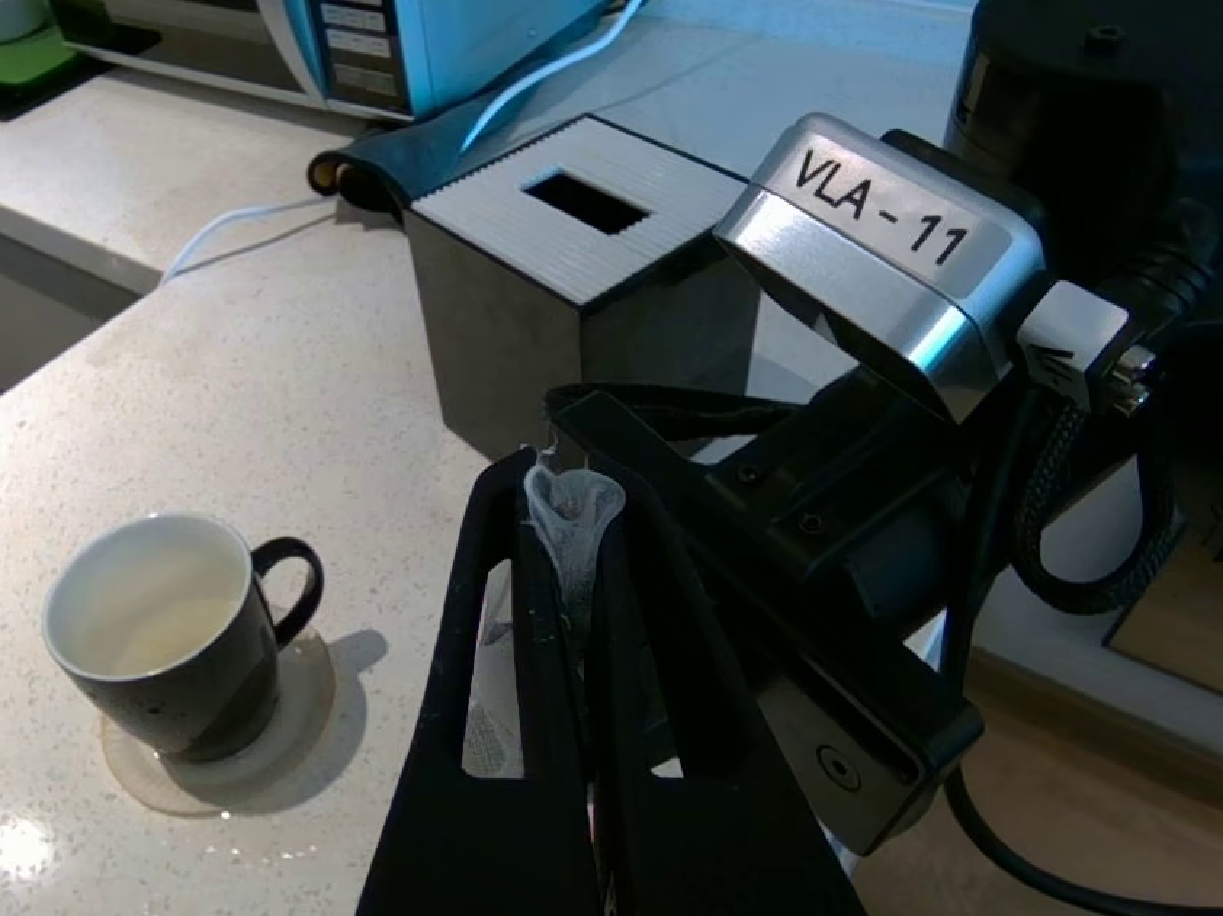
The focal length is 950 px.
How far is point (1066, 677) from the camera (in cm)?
121.5
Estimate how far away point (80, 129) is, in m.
0.849
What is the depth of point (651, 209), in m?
0.432
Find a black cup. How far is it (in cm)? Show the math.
Location: (166, 640)
Opposite edges: (60, 576), (276, 666)
Span in pixels = sqrt((276 - 60)**2 + (666 - 576)**2) = 234 px
True span ~ 10.0 cm
Distance from the camera = focal length * true span / span in pixels = 950 * 10.0 / 234 = 40.6 cm
